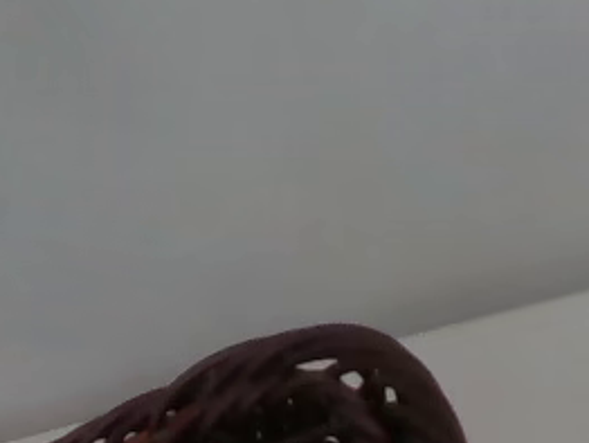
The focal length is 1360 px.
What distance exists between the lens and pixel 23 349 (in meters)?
0.512

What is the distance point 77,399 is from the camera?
0.531 m

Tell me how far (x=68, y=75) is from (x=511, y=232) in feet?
0.509

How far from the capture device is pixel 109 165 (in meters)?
0.445

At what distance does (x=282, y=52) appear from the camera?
1.349 feet

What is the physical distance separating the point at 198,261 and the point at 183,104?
0.070 meters

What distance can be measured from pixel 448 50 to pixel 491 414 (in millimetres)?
115

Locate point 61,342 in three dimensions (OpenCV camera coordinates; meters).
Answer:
(-0.087, 0.046, 0.508)

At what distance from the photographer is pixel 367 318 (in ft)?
1.613

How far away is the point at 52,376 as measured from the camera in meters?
0.522

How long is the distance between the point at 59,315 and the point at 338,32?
0.164 m

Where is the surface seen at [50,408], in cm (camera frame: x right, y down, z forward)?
(-9.6, 7.4, 53.6)

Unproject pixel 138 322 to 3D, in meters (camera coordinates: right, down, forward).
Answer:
(-0.057, 0.037, 0.499)

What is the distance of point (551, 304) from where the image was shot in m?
0.461

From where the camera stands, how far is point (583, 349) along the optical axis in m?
0.438

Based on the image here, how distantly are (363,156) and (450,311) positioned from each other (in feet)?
0.254

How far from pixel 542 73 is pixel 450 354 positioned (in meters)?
0.104

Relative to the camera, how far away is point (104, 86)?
0.423 meters
